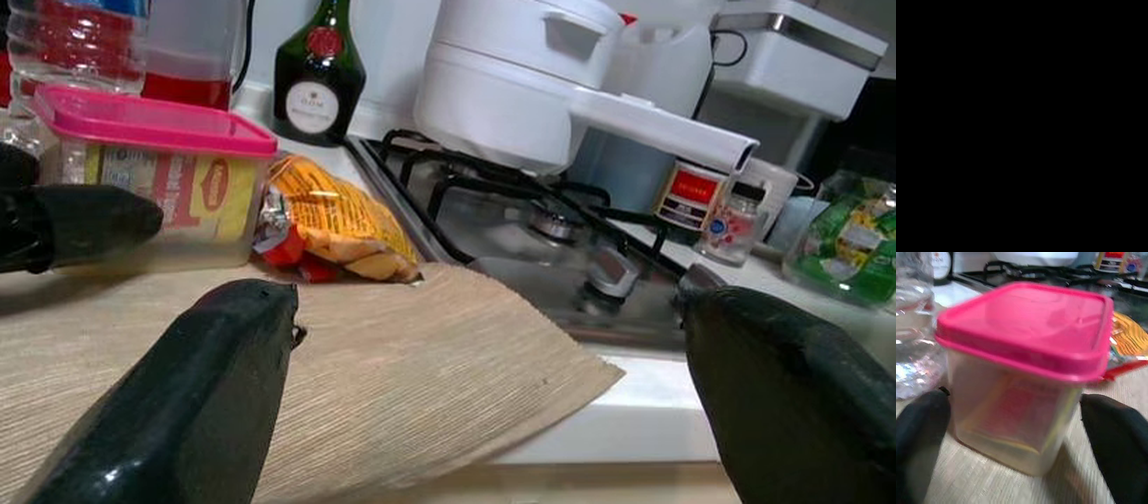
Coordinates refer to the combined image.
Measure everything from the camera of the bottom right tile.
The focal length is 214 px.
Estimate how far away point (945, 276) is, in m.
0.41
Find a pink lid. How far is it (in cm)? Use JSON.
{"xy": [1026, 370], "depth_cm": 7.1}
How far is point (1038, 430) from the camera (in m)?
0.09
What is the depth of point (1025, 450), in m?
0.10
